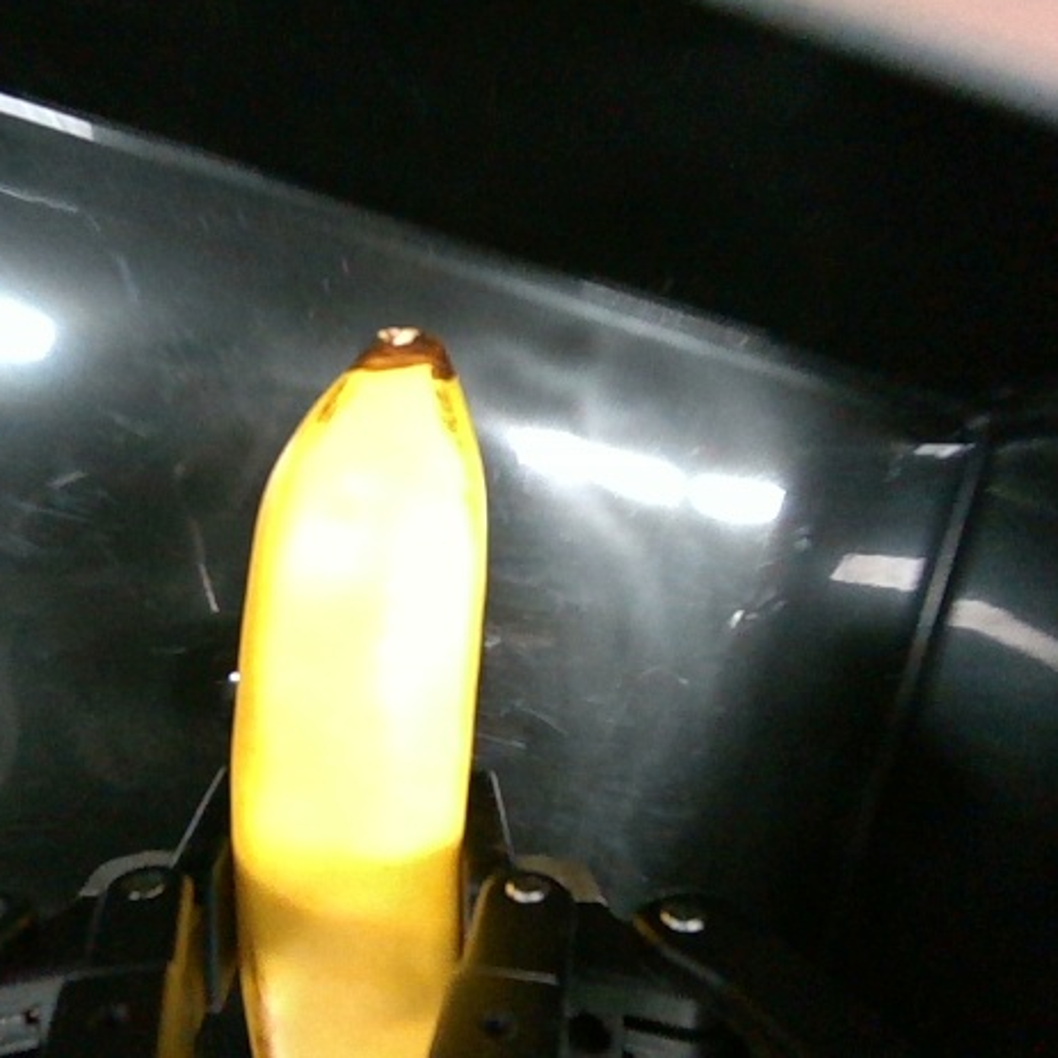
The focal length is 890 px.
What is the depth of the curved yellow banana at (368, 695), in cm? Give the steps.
Actual size ≈ 3.4 cm
Edge pixels: (241, 686), (473, 703)
Apparent size = √((473 - 241)² + (703 - 686)²) = 233 px
Distance = focal length × actual size / apparent size = 890 × 3.4 / 233 = 13.0 cm
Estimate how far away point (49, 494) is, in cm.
19.2
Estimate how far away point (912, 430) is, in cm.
20.7
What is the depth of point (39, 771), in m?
0.194
